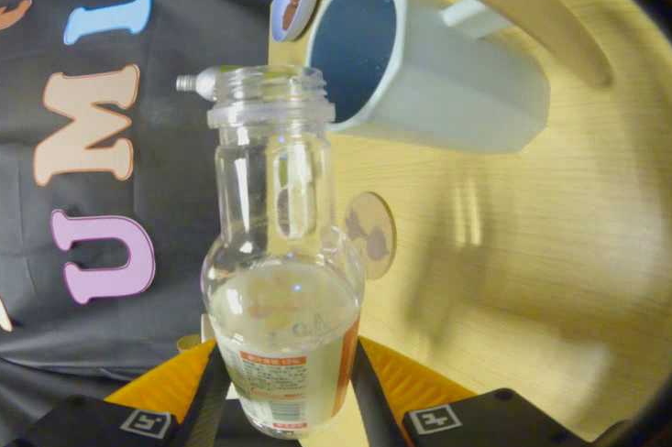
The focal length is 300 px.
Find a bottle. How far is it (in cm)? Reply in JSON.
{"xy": [280, 269], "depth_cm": 9.5}
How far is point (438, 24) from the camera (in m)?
0.08
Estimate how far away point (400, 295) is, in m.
0.22
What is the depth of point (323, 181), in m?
0.10
